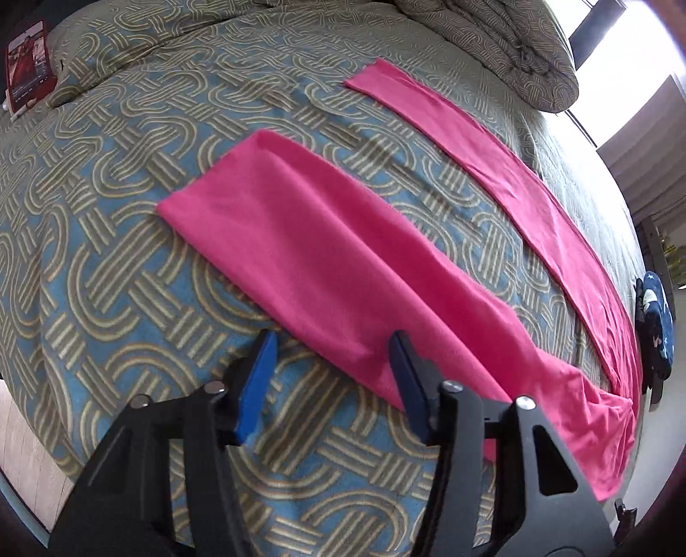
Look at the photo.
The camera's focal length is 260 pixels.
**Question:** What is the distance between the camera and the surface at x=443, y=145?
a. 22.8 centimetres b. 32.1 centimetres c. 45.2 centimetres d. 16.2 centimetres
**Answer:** a

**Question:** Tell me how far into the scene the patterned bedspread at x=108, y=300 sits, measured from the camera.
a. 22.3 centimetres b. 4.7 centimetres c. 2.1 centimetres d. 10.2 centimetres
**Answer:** d

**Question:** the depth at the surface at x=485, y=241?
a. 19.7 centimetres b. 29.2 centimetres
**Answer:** a

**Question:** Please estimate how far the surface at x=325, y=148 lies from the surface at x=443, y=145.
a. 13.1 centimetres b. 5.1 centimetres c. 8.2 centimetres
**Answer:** a

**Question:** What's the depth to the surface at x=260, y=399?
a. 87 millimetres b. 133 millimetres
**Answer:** a

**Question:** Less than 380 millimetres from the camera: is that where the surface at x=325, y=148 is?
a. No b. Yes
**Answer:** b

